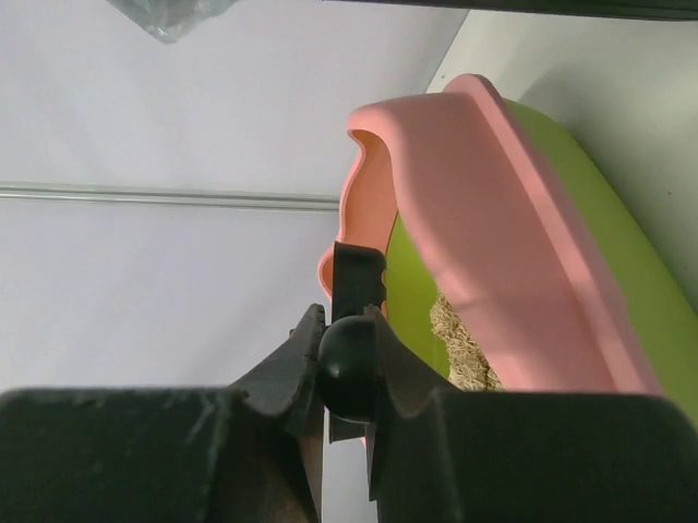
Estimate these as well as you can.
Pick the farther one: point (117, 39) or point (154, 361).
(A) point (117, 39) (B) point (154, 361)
B
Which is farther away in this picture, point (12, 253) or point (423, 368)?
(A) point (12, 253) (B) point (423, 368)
A
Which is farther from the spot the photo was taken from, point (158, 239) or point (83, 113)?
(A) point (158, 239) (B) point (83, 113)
A
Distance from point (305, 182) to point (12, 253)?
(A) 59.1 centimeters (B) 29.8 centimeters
A
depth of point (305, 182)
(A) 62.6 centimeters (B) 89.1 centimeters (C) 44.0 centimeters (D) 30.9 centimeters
B
